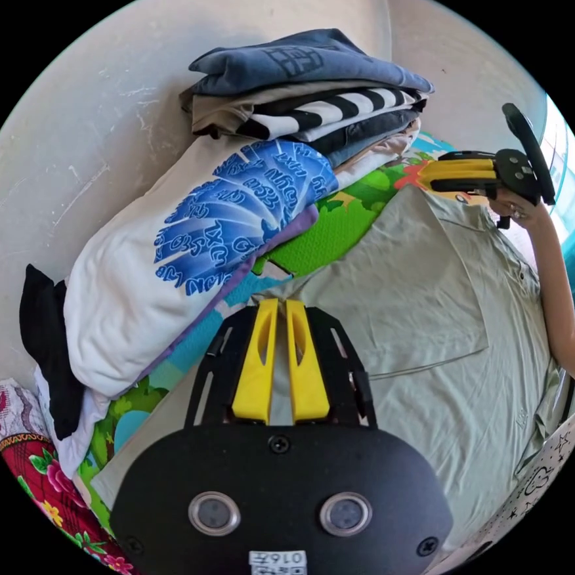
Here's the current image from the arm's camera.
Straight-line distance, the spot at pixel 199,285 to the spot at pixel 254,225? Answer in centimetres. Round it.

8 centimetres

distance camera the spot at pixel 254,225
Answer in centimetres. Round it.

18 centimetres

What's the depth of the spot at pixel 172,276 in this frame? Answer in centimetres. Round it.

16 centimetres

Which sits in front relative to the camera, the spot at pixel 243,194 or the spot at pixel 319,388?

the spot at pixel 319,388

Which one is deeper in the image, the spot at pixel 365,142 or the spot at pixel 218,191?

the spot at pixel 365,142

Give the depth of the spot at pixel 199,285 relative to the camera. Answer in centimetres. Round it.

17 centimetres

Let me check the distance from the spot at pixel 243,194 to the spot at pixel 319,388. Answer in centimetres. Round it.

18 centimetres

